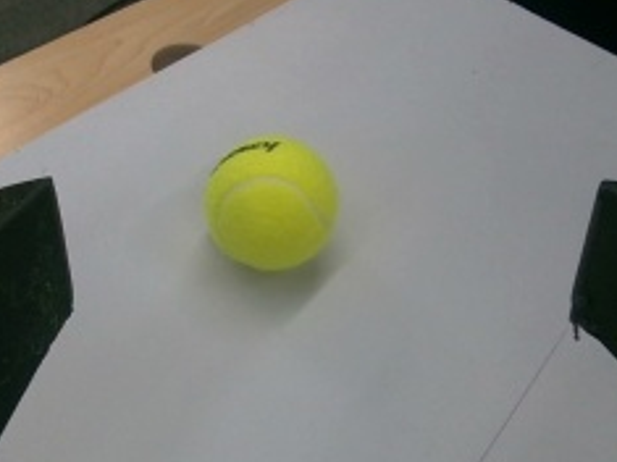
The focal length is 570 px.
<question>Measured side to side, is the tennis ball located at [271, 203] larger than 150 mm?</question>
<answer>No.</answer>
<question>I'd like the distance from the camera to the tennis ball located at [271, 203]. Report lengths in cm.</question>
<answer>Around 25.6 cm.</answer>
